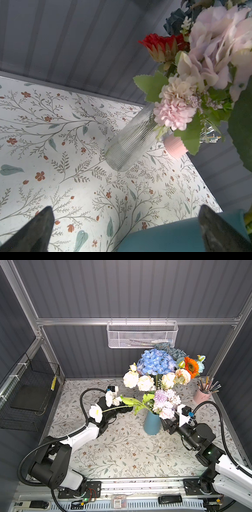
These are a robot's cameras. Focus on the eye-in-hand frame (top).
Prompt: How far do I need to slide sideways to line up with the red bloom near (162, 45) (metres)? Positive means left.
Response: -0.055

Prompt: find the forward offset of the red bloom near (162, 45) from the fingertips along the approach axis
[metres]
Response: 0.181

